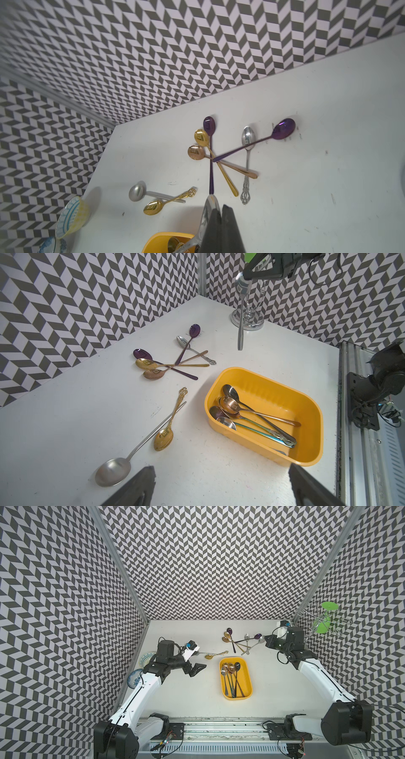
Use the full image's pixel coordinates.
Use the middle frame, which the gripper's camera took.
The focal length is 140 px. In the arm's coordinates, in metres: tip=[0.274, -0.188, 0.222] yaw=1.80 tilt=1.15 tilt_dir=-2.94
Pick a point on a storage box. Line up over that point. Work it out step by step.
Storage box: pixel (274, 393)
Spot straight below the gripper: (206, 494)
Offset right in the picture ≈ 0.168 m
Offset up in the picture ≈ 0.196 m
Picture right, in the arm's axes = (cos(yaw), sin(yaw)) = (cos(1.80), sin(1.80)) = (-0.227, 0.974)
Picture up, in the arm's axes = (-sin(yaw), cos(yaw)) = (-0.974, -0.227)
Move = offset right * picture right + offset up * picture up = 0.168 * (-0.227, 0.974) + 0.196 * (-0.974, -0.227) = (-0.229, 0.119) m
Target = tip + move = (0.274, -0.188) + (-0.229, 0.119) = (0.045, -0.069) m
Length of the move = sqrt((-0.229)^2 + 0.119^2) = 0.258 m
Lined up before moving (within 0.02 m)? 0.258 >= 0.02, so no
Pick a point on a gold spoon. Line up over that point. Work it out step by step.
Gold spoon: pixel (163, 439)
Spot straight below the gripper: (206, 494)
Offset right in the picture ≈ -0.092 m
Offset up in the picture ≈ 0.086 m
Picture right, in the arm's axes = (cos(yaw), sin(yaw)) = (cos(1.80), sin(1.80)) = (-0.227, 0.974)
Picture up, in the arm's axes = (-sin(yaw), cos(yaw)) = (-0.974, -0.227)
Move = offset right * picture right + offset up * picture up = -0.092 * (-0.227, 0.974) + 0.086 * (-0.974, -0.227) = (-0.063, -0.109) m
Target = tip + move = (0.274, -0.188) + (-0.063, -0.109) = (0.211, -0.297) m
Length of the move = sqrt((-0.063)^2 + (-0.109)^2) = 0.126 m
Lined up before moving (within 0.02 m)? 0.126 >= 0.02, so no
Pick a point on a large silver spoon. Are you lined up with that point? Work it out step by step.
Large silver spoon: pixel (114, 470)
Spot straight below the gripper: (206, 494)
Offset right in the picture ≈ -0.178 m
Offset up in the picture ≈ 0.033 m
Picture right, in the arm's axes = (cos(yaw), sin(yaw)) = (cos(1.80), sin(1.80)) = (-0.227, 0.974)
Picture up, in the arm's axes = (-sin(yaw), cos(yaw)) = (-0.974, -0.227)
Move = offset right * picture right + offset up * picture up = -0.178 * (-0.227, 0.974) + 0.033 * (-0.974, -0.227) = (0.008, -0.181) m
Target = tip + move = (0.274, -0.188) + (0.008, -0.181) = (0.282, -0.369) m
Length of the move = sqrt(0.008^2 + (-0.181)^2) = 0.181 m
Lined up (within 0.02 m)? 0.181 >= 0.02, so no
